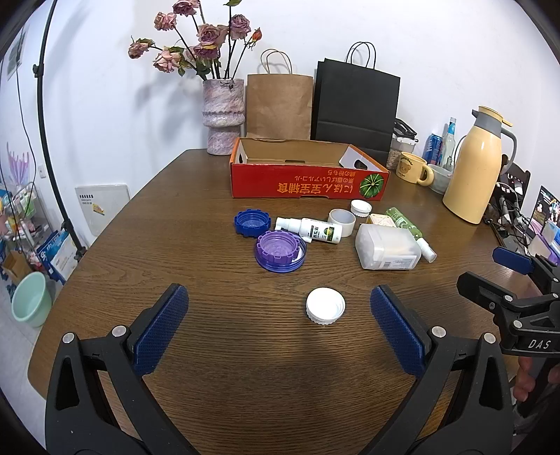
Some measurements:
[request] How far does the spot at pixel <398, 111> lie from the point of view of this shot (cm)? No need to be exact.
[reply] 63 cm.
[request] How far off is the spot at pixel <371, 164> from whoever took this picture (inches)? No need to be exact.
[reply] 18 in.
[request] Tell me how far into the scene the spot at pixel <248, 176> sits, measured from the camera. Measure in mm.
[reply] 378 mm.
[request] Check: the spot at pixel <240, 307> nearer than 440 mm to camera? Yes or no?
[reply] Yes.
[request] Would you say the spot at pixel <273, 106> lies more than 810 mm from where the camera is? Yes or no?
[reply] No.
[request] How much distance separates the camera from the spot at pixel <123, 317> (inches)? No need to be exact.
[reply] 7 in.
